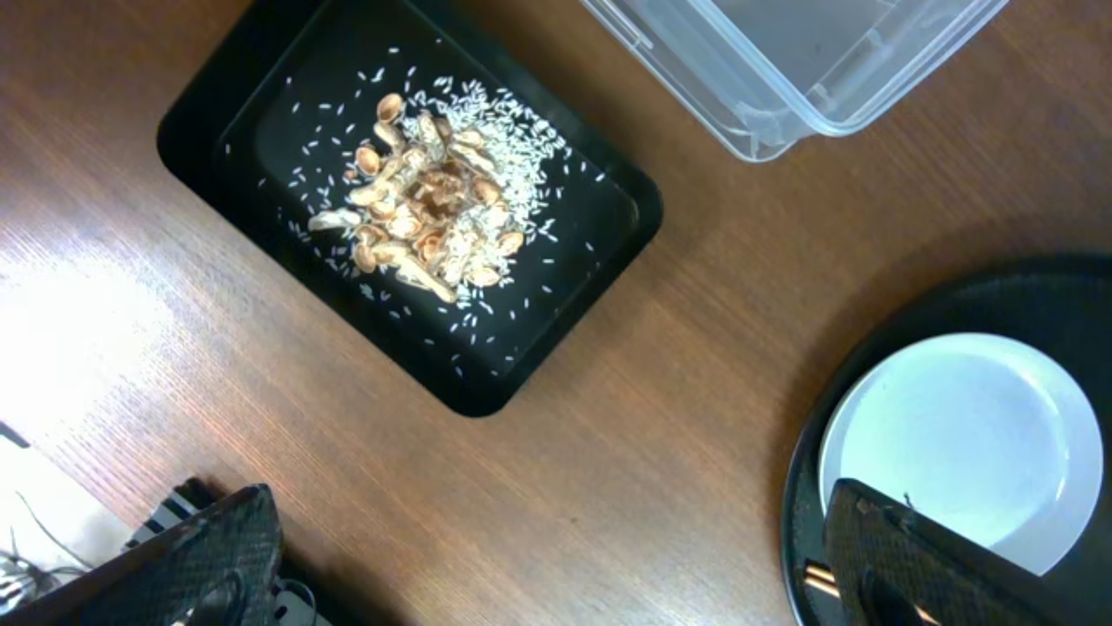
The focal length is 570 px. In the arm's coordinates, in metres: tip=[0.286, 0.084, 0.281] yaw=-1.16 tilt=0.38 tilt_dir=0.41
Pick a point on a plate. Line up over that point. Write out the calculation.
Plate: at (963, 432)
Where the gripper would land: (557, 333)
Offset right in the image ≈ 0.281 m
Offset up in the image ≈ -0.067 m
Image right, in the arm's axes = (cos(yaw), sin(yaw)) = (cos(-1.16), sin(-1.16)) = (0.399, -0.917)
Image up, in the arm's axes = (-sin(yaw), cos(yaw)) = (0.917, 0.399)
Move = offset right × image right + offset up × image up = 0.281 × (0.399, -0.917) + (-0.067) × (0.917, 0.399) = (0.051, -0.284) m
Goal = tip + move = (0.286, 0.084) + (0.051, -0.284) = (0.337, -0.200) m
Length of the move = √(0.051² + (-0.284)²) = 0.289 m
Already lined up (within 0.02 m)? 0.289 ≥ 0.02, so no
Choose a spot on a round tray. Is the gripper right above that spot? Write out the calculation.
Round tray: at (1036, 301)
Where the gripper would land: (557, 333)
Offset right in the image ≈ 0.323 m
Offset up in the image ≈ 0.024 m
Image right, in the arm's axes = (cos(yaw), sin(yaw)) = (cos(-1.16), sin(-1.16)) = (0.399, -0.917)
Image up, in the arm's axes = (-sin(yaw), cos(yaw)) = (0.917, 0.399)
Move = offset right × image right + offset up × image up = 0.323 × (0.399, -0.917) + 0.024 × (0.917, 0.399) = (0.151, -0.287) m
Goal = tip + move = (0.286, 0.084) + (0.151, -0.287) = (0.437, -0.203) m
Length of the move = √(0.151² + (-0.287)²) = 0.324 m
Lined up (within 0.02 m)? 0.324 ≥ 0.02, so no
